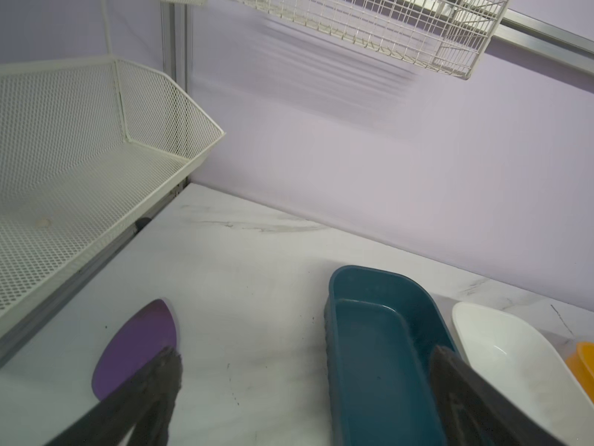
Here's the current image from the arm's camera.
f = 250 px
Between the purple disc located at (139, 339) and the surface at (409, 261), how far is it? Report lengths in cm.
around 47.5 cm

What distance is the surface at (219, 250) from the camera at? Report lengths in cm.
around 42.2 cm

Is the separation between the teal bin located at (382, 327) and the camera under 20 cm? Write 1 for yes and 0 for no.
0

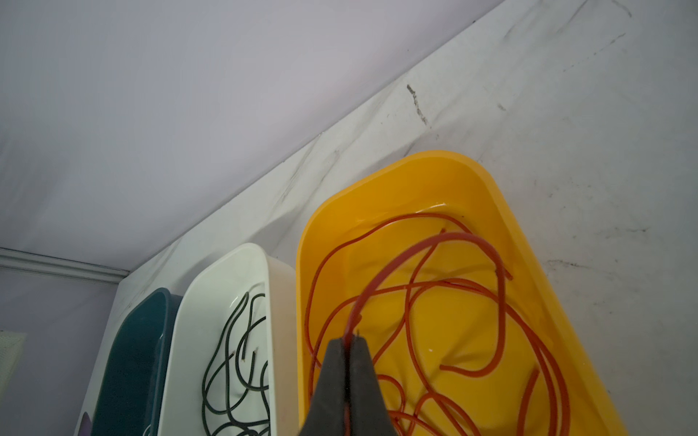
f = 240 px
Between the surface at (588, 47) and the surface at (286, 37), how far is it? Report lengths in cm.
around 29.5 cm

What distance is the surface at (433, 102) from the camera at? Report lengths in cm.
around 27.7 cm

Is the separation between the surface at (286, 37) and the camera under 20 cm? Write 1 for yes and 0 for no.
0

